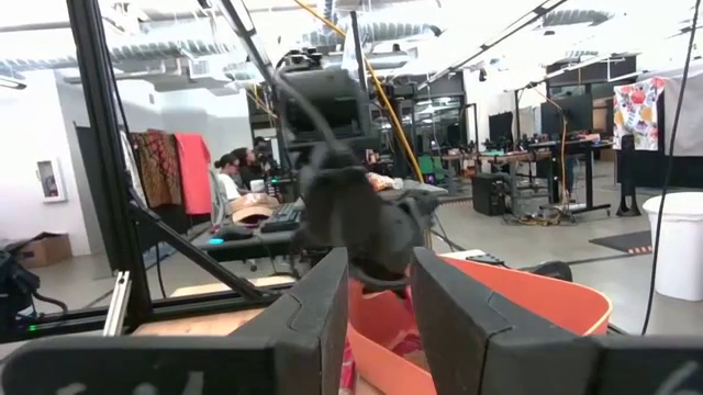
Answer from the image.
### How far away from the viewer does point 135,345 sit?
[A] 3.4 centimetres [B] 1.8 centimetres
A

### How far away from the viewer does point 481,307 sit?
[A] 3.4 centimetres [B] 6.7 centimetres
B

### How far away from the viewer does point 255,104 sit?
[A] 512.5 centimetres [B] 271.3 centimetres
A

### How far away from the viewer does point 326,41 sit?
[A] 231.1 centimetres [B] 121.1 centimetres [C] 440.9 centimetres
C

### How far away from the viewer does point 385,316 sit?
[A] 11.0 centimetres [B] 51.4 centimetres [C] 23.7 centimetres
B

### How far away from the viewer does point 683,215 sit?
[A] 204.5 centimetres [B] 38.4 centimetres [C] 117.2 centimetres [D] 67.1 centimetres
A

